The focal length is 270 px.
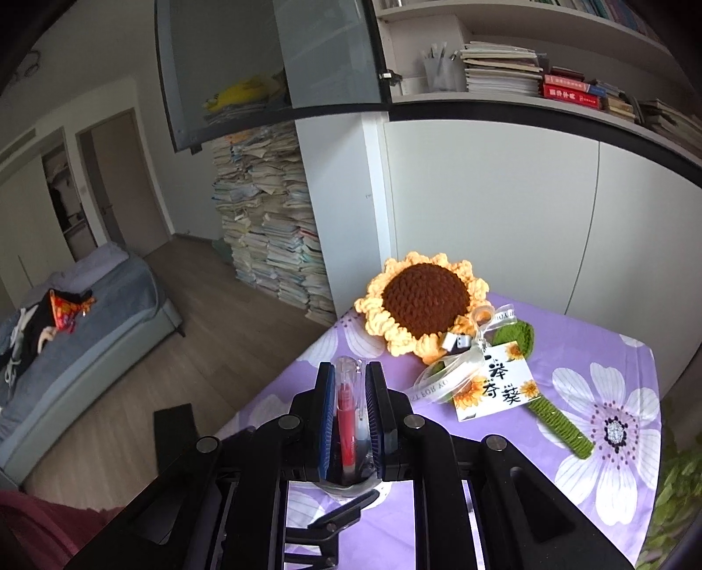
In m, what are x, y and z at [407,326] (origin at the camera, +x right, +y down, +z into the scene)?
(0.081, 0.036, 0.366)

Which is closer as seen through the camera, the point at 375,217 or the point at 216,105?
the point at 216,105

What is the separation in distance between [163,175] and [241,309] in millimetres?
2490

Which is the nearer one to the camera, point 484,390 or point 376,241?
point 484,390

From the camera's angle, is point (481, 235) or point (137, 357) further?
point (137, 357)

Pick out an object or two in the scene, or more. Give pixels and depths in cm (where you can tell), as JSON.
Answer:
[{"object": "red pen", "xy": [346, 422]}, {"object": "card", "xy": [496, 385], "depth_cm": 27.6}]

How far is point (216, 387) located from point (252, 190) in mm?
875

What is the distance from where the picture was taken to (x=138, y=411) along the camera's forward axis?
91.3cm

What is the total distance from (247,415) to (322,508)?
166 mm

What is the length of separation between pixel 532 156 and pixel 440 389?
1.654 feet

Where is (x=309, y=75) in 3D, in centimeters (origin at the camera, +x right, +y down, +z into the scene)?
(-7.4, -42.6, 37.7)

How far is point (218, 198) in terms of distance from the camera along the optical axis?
1.32 meters

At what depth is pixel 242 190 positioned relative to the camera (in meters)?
1.11

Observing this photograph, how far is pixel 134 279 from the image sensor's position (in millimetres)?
1047

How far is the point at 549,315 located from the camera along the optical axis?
376 mm

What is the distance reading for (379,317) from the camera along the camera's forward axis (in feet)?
1.24

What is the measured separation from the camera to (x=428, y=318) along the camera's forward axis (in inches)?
13.90

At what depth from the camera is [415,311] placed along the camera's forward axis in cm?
35.9
